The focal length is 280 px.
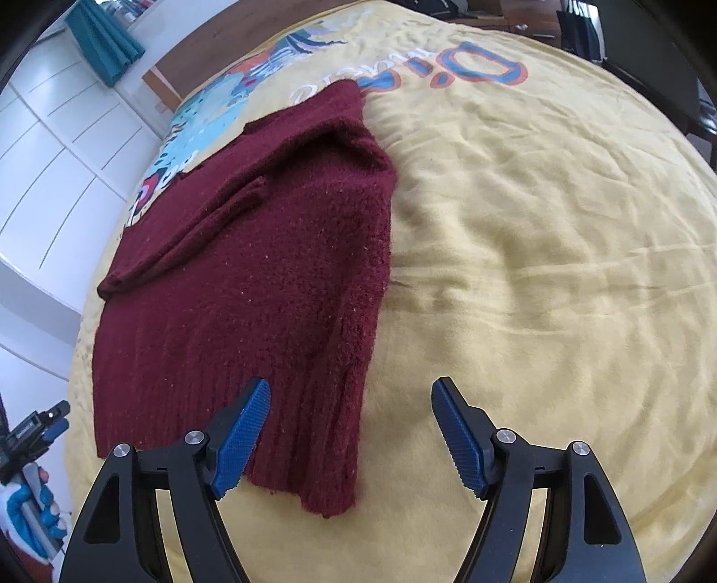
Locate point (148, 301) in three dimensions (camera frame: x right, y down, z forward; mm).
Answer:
(-238, -6, 258)

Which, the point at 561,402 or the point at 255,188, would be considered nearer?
the point at 561,402

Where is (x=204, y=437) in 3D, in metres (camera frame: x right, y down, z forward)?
(-0.046, 0.040, 0.070)

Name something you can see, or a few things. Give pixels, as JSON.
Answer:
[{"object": "teal curtain", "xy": [105, 42]}]

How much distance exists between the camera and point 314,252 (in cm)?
17.4

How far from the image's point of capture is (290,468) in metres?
0.127

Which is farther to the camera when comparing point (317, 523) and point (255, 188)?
point (255, 188)

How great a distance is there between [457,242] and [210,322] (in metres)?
0.181

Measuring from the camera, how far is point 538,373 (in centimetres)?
10.8

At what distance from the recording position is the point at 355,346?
0.125m

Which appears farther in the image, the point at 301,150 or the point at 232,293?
the point at 301,150

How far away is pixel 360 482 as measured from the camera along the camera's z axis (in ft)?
0.393

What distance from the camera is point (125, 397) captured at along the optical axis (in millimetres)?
222

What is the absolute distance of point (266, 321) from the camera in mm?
170

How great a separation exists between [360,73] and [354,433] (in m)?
0.487

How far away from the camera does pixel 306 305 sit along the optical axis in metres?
0.162

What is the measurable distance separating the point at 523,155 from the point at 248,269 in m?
0.222

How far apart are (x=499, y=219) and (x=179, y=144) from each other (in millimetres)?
1040
